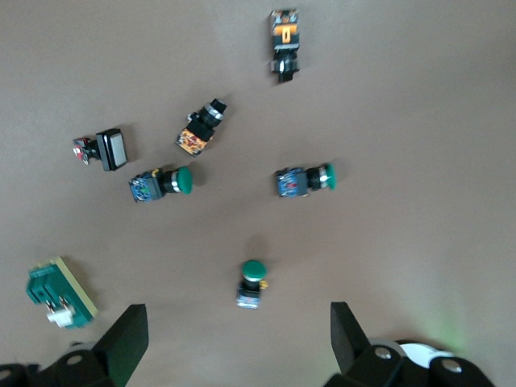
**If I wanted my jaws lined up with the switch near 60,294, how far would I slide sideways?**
Left 11.5 in

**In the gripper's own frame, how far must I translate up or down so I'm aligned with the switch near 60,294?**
Down 5.1 in

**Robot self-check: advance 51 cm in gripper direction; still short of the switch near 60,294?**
No

